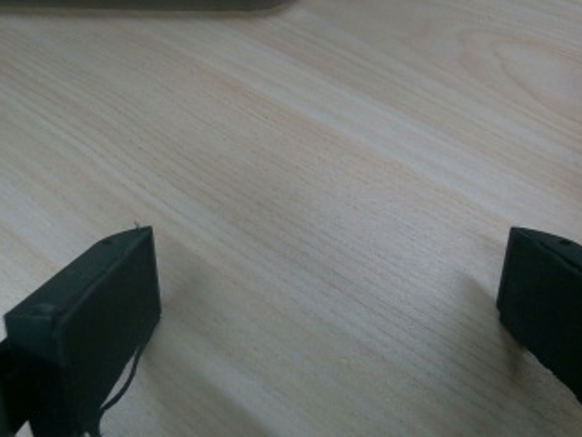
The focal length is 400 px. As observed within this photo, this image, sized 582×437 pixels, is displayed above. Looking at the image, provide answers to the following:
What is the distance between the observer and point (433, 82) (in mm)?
137

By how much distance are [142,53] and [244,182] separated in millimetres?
70

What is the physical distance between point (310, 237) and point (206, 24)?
99 millimetres

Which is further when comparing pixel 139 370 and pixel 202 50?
pixel 202 50

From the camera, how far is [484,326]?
0.098 meters

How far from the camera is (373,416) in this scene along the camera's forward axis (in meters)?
0.089

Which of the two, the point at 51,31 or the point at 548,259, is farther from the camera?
the point at 51,31

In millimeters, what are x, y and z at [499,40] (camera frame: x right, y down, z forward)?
(78, -67, 147)

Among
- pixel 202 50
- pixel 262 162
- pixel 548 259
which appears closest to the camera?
pixel 548 259

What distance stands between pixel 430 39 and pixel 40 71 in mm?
143

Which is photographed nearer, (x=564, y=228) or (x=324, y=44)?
(x=564, y=228)

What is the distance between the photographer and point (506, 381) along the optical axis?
0.301 feet

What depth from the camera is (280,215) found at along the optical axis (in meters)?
0.113

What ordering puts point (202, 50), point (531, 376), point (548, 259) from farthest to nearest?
point (202, 50)
point (531, 376)
point (548, 259)

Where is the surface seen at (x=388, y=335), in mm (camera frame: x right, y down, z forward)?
(24, 29, 97)

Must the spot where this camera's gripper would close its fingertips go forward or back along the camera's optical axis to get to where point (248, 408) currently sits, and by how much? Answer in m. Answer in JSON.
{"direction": "back", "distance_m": 0.023}

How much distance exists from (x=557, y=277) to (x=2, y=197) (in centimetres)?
14.2

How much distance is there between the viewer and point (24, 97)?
13.6 cm

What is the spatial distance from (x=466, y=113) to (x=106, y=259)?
0.117 metres

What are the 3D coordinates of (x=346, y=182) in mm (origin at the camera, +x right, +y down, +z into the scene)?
(16, -11, 118)

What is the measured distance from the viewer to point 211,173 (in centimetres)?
12.0

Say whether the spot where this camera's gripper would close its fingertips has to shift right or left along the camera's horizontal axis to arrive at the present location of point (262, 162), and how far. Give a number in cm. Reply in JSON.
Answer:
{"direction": "left", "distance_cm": 1.8}

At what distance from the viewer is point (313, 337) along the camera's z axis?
97 millimetres

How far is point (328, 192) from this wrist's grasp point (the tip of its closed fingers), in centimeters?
1.5

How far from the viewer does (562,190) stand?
11.6 centimetres

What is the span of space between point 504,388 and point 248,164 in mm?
89

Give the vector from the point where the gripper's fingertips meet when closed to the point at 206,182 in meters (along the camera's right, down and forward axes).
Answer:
(-0.035, -0.017, 0.006)
